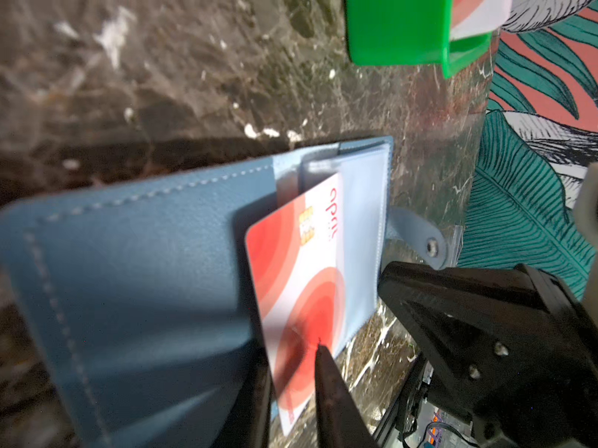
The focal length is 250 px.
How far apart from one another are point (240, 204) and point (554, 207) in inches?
25.89

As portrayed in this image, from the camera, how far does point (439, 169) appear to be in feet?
0.901

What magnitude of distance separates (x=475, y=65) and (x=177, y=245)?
419mm

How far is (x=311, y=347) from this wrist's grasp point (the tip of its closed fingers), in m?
0.012

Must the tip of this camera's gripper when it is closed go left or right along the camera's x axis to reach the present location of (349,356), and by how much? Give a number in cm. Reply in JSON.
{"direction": "right", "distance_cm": 3.7}

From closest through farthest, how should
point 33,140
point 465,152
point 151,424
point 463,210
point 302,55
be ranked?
point 33,140
point 151,424
point 302,55
point 465,152
point 463,210

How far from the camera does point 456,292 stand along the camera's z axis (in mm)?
130

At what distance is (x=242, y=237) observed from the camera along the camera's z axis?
0.073m

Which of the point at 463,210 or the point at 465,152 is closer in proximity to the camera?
the point at 465,152

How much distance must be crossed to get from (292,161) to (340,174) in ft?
0.082

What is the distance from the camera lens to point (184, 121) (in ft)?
0.194

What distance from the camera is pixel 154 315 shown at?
5.9cm

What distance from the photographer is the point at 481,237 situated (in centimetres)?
56.9

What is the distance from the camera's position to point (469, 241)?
0.582 meters

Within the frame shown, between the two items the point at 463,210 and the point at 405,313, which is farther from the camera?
the point at 463,210

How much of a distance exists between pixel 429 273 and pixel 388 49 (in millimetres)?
107

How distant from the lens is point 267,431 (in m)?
0.078

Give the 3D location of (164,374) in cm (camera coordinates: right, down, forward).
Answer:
(-3.5, 3.6, 6.4)

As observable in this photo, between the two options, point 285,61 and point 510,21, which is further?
point 510,21

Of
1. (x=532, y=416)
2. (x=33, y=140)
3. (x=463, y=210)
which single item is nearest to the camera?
(x=33, y=140)

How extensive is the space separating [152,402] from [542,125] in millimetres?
690

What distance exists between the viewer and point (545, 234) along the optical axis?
1.665 ft

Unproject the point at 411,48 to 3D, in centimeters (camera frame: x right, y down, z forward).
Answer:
(3.9, -5.8, 8.8)

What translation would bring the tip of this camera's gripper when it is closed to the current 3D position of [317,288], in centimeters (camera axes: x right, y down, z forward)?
(1.0, -2.4, 0.4)

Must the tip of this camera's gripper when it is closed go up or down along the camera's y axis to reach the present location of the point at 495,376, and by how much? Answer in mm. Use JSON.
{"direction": "down", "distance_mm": 19}

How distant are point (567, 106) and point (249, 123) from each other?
65.3 centimetres

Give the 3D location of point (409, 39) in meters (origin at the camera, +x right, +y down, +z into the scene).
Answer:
(0.038, -0.060, 0.087)
